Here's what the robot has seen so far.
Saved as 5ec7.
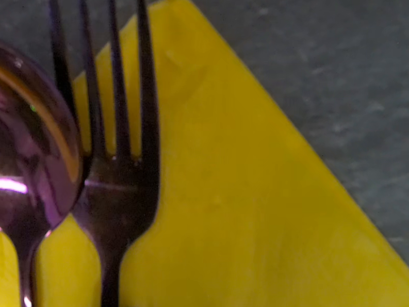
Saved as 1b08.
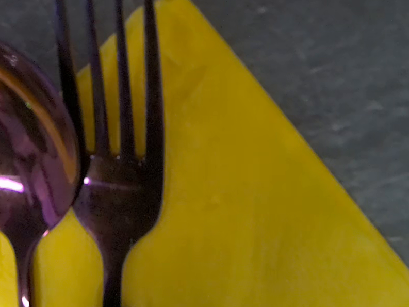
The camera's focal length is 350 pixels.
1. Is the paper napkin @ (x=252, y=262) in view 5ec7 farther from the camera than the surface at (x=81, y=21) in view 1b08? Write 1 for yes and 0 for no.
1
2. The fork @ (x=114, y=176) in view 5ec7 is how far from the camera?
81 millimeters
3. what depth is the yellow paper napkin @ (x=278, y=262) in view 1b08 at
95 millimeters
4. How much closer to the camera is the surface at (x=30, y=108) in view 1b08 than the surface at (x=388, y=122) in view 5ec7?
30 millimeters
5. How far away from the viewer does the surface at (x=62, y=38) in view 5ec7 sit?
75 millimeters
